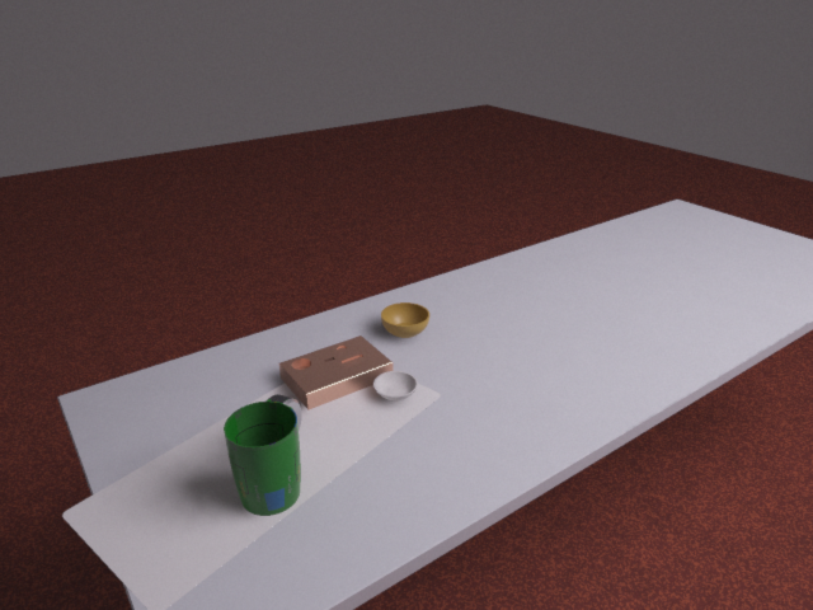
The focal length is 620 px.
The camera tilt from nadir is 62 deg.
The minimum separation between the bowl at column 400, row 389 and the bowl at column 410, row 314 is 5 in.
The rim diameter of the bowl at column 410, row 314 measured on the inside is 4 in.
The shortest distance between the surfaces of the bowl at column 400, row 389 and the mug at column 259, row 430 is 7 in.
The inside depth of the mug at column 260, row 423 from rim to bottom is 5 in.
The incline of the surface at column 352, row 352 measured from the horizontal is 1 deg.
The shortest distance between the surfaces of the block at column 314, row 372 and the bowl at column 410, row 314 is 2 in.
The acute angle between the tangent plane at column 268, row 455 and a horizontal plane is 90 deg.
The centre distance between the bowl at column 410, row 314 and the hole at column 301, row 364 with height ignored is 10 in.
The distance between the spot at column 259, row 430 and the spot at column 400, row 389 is 11 in.
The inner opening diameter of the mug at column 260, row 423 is 4 in.
